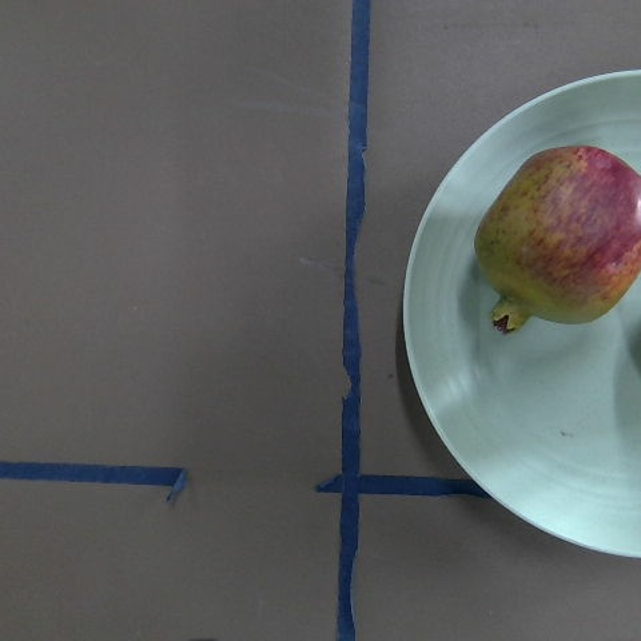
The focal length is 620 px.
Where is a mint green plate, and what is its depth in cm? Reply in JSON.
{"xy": [546, 410], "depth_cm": 31.2}
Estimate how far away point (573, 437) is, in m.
0.31
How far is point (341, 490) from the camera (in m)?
0.33
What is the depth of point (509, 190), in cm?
26.2
